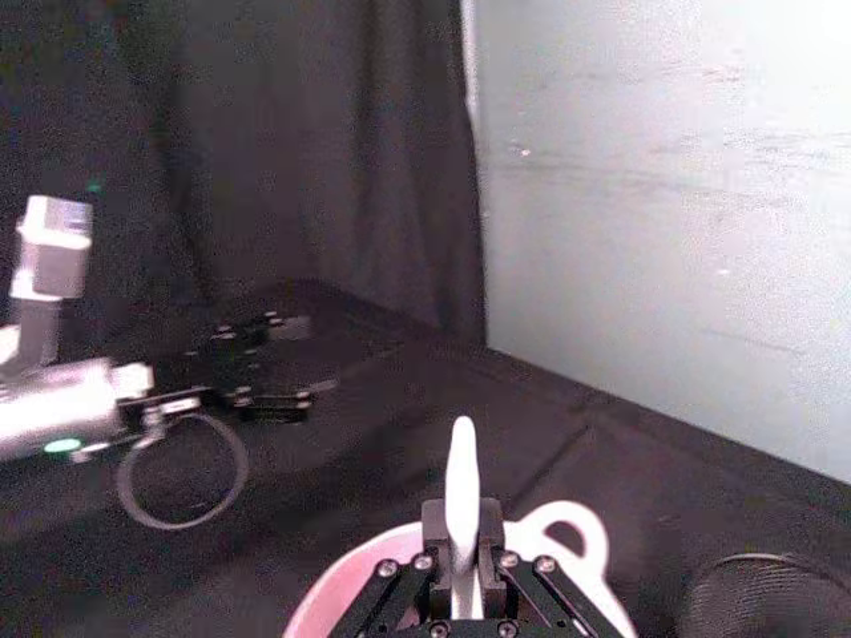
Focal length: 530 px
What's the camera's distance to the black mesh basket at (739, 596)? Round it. 10 in.
